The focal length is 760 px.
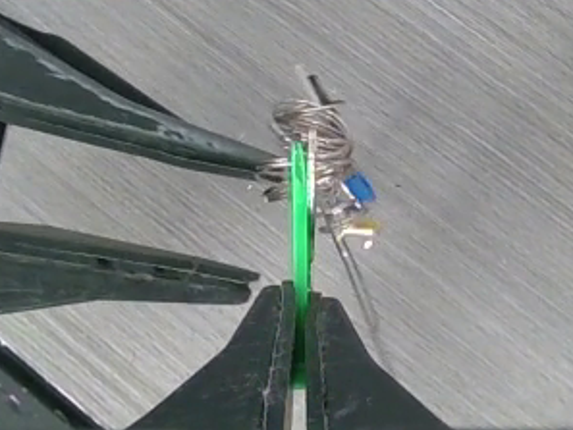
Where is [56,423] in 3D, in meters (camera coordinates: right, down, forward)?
(-0.142, 0.129, 0.471)

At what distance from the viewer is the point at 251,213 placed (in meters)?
0.464

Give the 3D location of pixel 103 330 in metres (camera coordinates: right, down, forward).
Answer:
(-0.113, 0.071, 0.471)

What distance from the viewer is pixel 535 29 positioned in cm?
45.3

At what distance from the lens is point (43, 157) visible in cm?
47.9

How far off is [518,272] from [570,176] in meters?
0.066

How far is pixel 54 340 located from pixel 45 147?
0.121m

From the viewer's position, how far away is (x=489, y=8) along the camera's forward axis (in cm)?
45.7

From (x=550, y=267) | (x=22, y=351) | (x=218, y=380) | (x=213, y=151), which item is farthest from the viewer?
(x=22, y=351)

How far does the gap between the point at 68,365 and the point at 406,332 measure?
209 mm

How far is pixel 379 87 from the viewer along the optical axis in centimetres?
46.1

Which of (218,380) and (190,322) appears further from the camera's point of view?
(190,322)

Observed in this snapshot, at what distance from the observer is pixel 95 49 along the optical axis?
1.574 ft

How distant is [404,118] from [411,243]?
3.00 inches

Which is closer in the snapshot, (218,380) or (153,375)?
(218,380)

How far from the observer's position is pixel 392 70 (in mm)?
460

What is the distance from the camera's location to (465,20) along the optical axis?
45.8 cm

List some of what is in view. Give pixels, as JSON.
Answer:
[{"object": "keyring", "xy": [307, 114]}]
